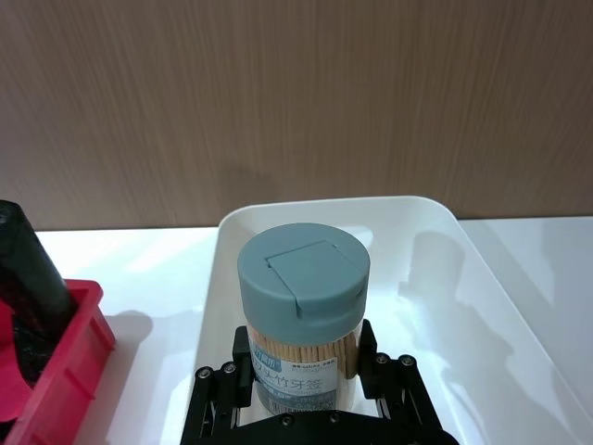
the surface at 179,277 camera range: 420 mm
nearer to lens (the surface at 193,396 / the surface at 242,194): The surface at 193,396
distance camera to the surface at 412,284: 360 mm
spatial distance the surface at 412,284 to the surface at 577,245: 229 mm
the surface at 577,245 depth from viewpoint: 426 mm
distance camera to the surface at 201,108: 386 mm
